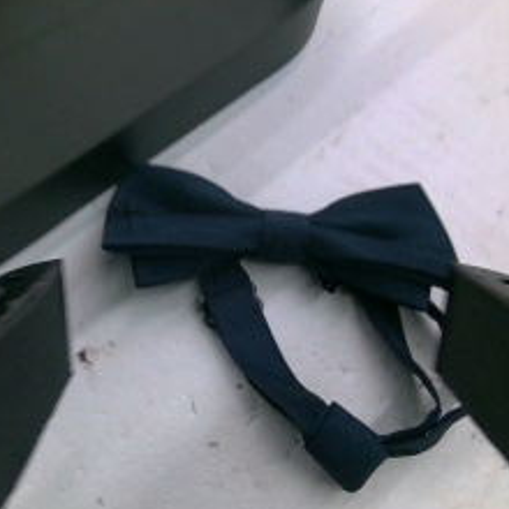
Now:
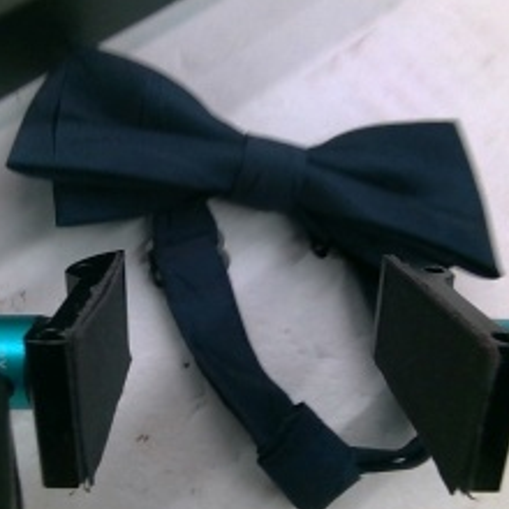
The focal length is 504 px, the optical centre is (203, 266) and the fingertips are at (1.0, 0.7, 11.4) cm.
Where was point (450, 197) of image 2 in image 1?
[423, 238]
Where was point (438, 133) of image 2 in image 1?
[407, 192]
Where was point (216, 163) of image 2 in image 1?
[244, 231]
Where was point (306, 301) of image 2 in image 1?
[326, 330]
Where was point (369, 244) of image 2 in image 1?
[367, 278]
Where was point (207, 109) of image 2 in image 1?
[232, 196]
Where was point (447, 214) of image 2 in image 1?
[423, 249]
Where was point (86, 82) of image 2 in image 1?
[144, 187]
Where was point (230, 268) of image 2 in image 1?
[264, 309]
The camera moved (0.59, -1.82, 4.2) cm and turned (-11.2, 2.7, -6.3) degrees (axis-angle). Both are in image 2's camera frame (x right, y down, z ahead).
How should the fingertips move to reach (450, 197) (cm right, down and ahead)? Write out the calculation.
Match in image 1: (423, 238)
Lens distortion: small
Without the rotation = (423, 238) rotated by (11.2, -2.7, 6.3) degrees = (408, 162)
Parallax in x = 408 - 450 = -42 px
Pixels from centre = 408 - 203 = 205 px
Depth = (focal length × move right - pixels from centre × move ahead) / parallax = (504 × 0.59 - 205 × 4.2) / (-42) = (297.36 - 861) / (-42) = -563.64 / (-42) = 13.4 cm
Right of the camera = (x - centre x) × depth / focal length = (450 - 203) × 13.4 / 504 = 6.6 cm
Down from the camera = (y - centre y) × depth / focal length = (197 - 266) × 13.4 / 504 = -1.8 cm
From the fingertips = (right, down, depth) - fingertips = (6.6, -1.8, 13.4) - (1.0, 0.7, 11.4) = (5.6, -2.5, 2.0) cm
Would the fingertips close on that exact spot? no
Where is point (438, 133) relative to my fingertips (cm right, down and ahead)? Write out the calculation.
Match in image 1: (407, 192)
Lens distortion: small
Without the rotation = (407, 192) rotated by (11.2, -2.7, 6.3) degrees = (401, 112)
Parallax in x = 401 - 438 = -37 px
Pixels from centre = 401 - 203 = 198 px
Depth = (focal length × move right - pixels from centre × move ahead) / parallax = (504 × 0.59 - 198 × 4.2) / (-37) = (297.36 - 831.6) / (-37) = -534.24 / (-37) = 14.4 cm
Right of the camera = (x - centre x) × depth / focal length = (438 - 203) × 14.4 / 504 = 6.7 cm
Down from the camera = (y - centre y) × depth / focal length = (133 - 266) × 14.4 / 504 = -3.8 cm
From the fingertips = (right, down, depth) - fingertips = (6.7, -3.8, 14.4) - (1.0, 0.7, 11.4) = (5.7, -4.5, 3.0) cm
Would the fingertips close on that exact spot? no
